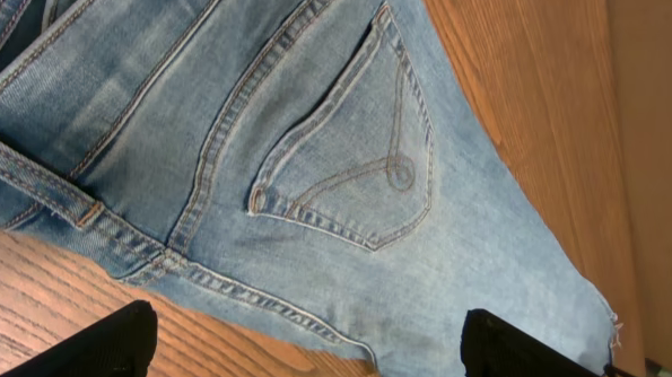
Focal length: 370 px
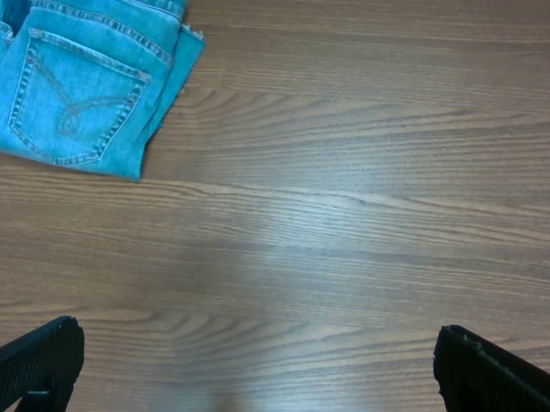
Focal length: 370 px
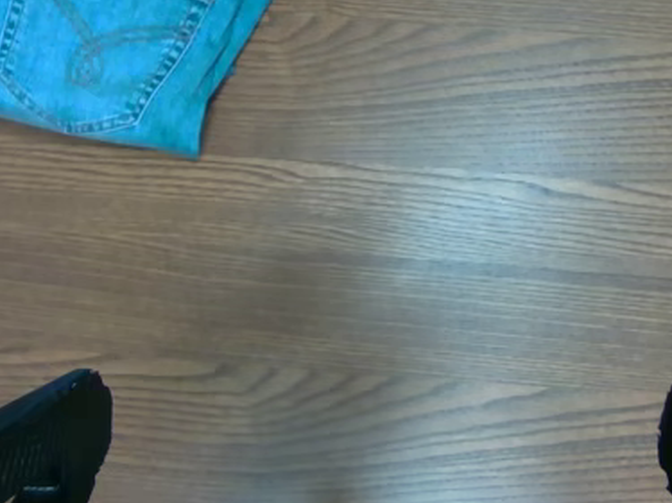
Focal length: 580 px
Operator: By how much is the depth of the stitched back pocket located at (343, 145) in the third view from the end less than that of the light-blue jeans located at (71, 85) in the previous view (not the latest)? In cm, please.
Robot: 16.0cm
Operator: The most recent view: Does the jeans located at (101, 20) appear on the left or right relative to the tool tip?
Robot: Left
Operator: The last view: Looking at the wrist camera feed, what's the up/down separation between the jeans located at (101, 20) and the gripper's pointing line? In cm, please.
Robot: 0.3cm up
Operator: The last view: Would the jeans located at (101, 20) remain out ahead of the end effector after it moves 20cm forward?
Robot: Yes
